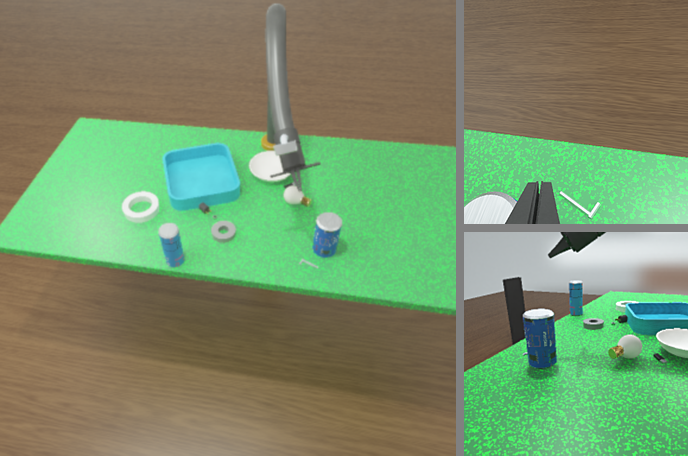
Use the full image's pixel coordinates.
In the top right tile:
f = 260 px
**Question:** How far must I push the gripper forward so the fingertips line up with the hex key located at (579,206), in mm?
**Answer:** 167 millimetres

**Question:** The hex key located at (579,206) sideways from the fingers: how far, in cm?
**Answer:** 2.6 centimetres to the right

